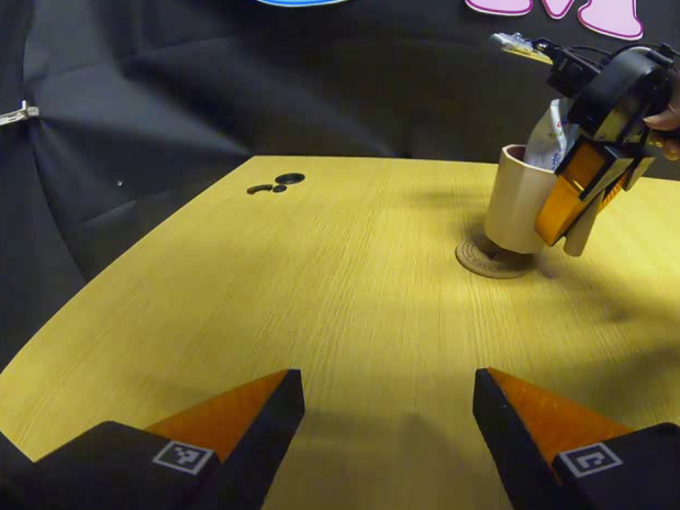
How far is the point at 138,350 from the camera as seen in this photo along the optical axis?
26.8cm

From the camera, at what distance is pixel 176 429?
101 mm

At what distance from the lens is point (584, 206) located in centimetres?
25.3

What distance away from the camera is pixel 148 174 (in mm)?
622

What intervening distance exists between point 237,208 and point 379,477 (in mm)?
430

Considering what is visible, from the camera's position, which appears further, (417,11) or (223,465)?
(417,11)

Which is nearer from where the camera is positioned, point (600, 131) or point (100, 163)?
point (600, 131)

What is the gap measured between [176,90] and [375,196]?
1.461 feet

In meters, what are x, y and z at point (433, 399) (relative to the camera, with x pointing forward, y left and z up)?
(0.223, -0.061, -0.117)

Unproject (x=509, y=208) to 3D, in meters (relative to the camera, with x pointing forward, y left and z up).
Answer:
(0.314, -0.166, 0.050)

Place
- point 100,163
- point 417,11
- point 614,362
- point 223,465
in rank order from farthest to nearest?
point 100,163, point 417,11, point 614,362, point 223,465

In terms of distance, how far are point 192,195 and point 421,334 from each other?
0.58 meters

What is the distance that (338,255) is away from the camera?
1.274ft

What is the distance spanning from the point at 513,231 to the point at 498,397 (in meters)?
0.25

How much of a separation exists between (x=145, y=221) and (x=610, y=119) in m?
0.77

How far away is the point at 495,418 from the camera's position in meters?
0.12

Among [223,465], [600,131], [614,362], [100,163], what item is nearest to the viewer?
[223,465]

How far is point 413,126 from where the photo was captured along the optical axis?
0.58 m

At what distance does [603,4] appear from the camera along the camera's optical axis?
320mm

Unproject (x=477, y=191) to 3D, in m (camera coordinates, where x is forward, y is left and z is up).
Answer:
(0.514, -0.215, 0.111)

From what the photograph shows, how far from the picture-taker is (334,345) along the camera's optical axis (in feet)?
0.91

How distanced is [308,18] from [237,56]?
0.482 feet

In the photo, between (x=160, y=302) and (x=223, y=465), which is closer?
(x=223, y=465)
